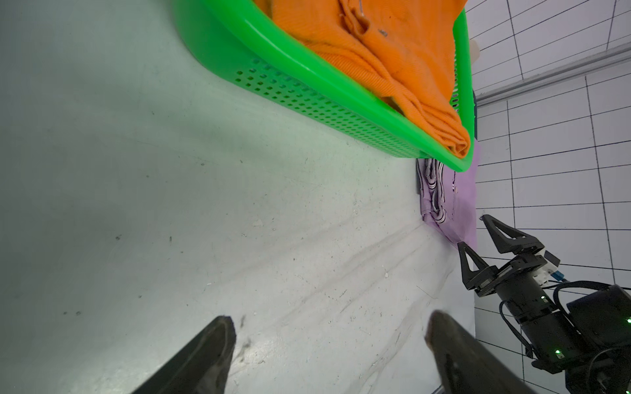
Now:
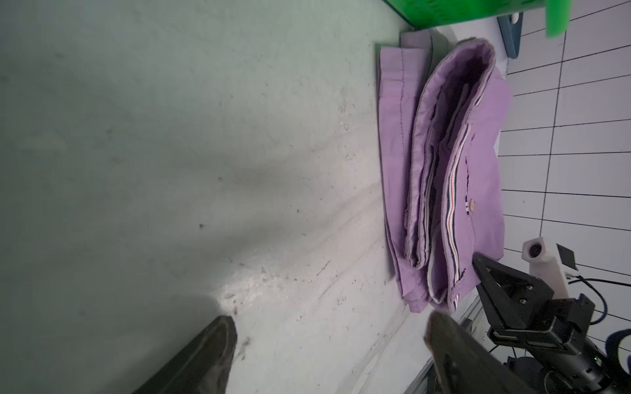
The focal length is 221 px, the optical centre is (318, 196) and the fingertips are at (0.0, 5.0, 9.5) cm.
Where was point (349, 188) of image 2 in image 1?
[357, 247]
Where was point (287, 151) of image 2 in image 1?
[316, 230]
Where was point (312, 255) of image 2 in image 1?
[337, 283]
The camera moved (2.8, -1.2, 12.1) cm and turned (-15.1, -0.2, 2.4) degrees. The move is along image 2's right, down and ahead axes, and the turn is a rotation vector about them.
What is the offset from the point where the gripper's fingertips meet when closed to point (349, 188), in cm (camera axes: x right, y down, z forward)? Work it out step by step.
Same point in image 1: (357, 247)
Lens distortion: small, but non-square pixels can throw off triangulation
Estimated depth ≈ 15.4 cm
Right of the camera = (x - centre x) · depth / focal length = (349 - 318) · 15.4 / 221 = 2.2 cm
Down from the camera = (y - centre y) · depth / focal length = (188 - 196) · 15.4 / 221 = -0.6 cm
From the fingertips = (right, down, depth) - fingertips = (2.2, -0.6, 15.4) - (0.0, 5.0, 9.5) = (2.2, -5.6, 5.9) cm
Between the fingers? no
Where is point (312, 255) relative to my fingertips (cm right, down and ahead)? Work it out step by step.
Same point in image 1: (337, 283)
Lens distortion: small, but non-square pixels can throw off triangulation
Estimated depth ≈ 13.6 cm
Right of the camera ≈ -0.4 cm
Down from the camera ≈ 3.4 cm
From the fingertips = (right, down, depth) - fingertips = (-0.4, 3.4, 13.6) - (0.0, 5.0, 9.5) = (-0.4, -1.6, 4.1) cm
Between the fingers? no
